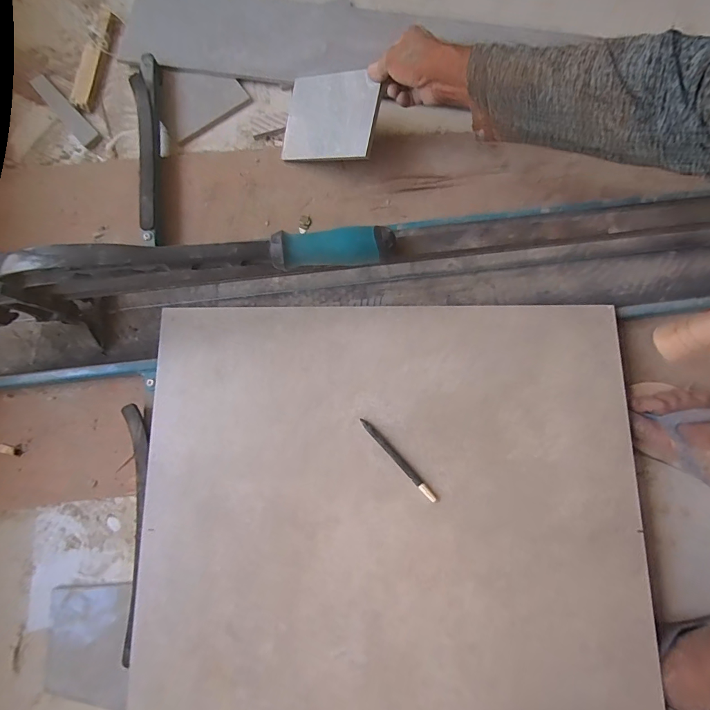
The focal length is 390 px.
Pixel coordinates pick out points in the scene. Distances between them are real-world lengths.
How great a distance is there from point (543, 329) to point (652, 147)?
0.232 meters

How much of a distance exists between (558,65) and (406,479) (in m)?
0.453

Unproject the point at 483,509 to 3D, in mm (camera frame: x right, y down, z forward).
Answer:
(155, 187, 470)

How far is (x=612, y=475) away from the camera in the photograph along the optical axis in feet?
1.550

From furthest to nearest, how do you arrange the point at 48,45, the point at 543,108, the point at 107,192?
the point at 48,45 > the point at 107,192 > the point at 543,108

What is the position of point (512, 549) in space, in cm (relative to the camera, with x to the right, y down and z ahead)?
(18.6, 23.0, 45.9)

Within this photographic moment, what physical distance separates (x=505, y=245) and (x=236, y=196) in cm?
40.3

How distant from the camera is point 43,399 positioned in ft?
1.795

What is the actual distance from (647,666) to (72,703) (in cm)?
68.6

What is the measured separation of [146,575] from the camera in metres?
0.461

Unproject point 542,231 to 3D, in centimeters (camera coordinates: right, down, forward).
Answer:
(21.1, -13.9, 44.0)

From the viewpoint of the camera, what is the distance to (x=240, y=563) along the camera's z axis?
46.0cm

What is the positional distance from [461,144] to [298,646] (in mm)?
719

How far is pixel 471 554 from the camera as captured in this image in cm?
45.8

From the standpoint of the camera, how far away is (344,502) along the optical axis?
0.480 meters

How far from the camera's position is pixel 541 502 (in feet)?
1.537

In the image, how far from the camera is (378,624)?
1.479 feet

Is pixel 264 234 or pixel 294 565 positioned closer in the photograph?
pixel 294 565

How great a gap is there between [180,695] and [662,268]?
79.6 cm

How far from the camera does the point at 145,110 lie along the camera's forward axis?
0.587m

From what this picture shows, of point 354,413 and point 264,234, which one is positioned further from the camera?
point 264,234

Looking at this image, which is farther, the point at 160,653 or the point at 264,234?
the point at 264,234

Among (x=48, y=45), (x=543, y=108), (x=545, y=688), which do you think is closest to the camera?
(x=543, y=108)
